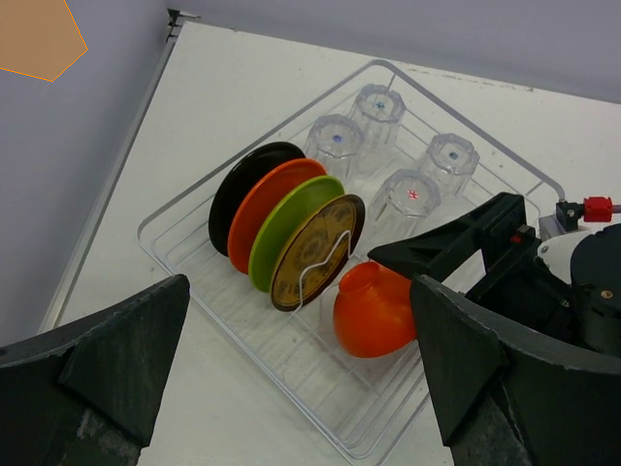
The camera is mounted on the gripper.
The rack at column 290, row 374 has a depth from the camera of 42.9cm.
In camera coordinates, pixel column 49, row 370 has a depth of 7.1cm.
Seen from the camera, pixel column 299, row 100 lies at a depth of 61.9cm.
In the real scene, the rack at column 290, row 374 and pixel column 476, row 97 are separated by 57.6cm, point to point.
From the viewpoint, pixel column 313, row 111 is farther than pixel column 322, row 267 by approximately 17.8cm.
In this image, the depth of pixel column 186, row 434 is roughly 39.0cm.
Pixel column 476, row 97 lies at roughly 68.0cm from the camera.
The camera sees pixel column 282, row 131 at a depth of 58.6cm.
